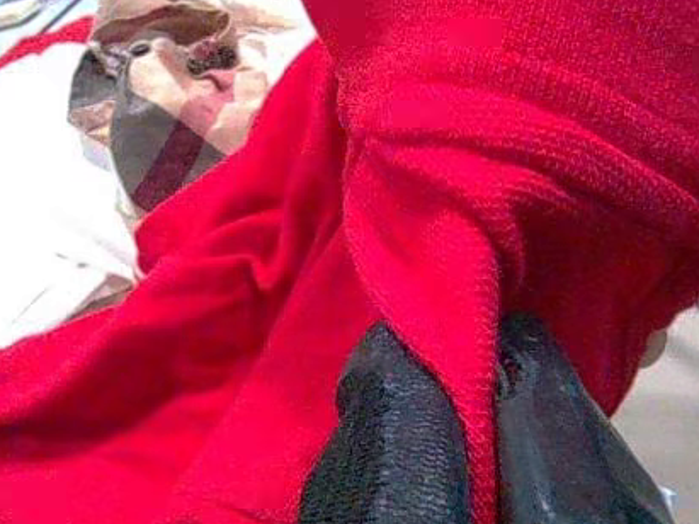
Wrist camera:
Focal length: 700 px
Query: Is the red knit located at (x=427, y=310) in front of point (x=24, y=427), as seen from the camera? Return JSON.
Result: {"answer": true}
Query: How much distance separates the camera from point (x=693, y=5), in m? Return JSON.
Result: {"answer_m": 0.083}
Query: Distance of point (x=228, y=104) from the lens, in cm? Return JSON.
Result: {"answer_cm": 36.7}
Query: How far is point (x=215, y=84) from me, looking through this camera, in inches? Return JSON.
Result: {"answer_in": 15.5}
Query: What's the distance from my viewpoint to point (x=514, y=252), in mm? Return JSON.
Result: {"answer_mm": 78}
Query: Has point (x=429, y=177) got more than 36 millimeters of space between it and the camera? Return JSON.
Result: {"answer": true}
